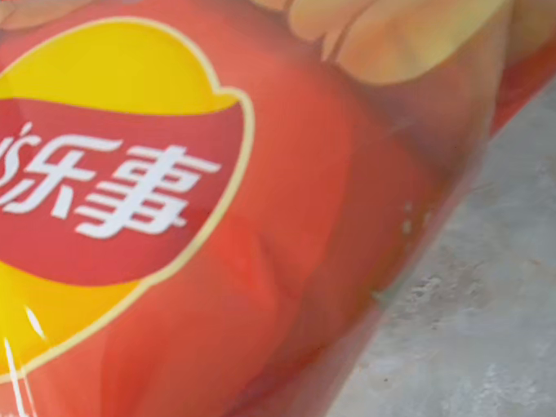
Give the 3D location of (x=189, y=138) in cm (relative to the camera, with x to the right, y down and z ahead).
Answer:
(-1.6, -1.1, 9.7)

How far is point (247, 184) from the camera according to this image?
0.307 feet

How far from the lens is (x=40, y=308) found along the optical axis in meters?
0.081

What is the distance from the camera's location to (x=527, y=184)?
0.375m

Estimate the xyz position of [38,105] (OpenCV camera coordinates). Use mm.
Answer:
(-47, -20, 103)

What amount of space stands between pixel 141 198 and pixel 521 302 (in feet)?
0.973

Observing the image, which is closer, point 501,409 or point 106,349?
point 106,349

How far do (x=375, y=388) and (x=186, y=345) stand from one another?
263 mm

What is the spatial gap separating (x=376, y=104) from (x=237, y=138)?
0.075ft

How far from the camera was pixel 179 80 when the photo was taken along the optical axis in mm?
105

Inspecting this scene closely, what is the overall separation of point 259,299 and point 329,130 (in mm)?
29

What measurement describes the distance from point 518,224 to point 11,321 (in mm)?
328

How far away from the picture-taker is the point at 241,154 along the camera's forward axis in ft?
0.314

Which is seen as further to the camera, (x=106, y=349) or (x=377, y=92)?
(x=377, y=92)

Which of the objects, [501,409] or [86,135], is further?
[501,409]

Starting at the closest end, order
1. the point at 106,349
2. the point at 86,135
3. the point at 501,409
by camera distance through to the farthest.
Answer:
the point at 106,349 < the point at 86,135 < the point at 501,409

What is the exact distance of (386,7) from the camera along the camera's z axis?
115mm

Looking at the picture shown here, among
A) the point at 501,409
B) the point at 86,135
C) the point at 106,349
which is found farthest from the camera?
the point at 501,409

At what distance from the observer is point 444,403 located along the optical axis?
0.323 metres

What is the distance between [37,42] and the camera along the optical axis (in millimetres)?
115

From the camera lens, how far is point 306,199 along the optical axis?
94 mm

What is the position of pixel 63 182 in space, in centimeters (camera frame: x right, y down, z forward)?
(-3.8, -0.5, 9.3)

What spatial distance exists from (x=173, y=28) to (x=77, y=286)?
0.184ft
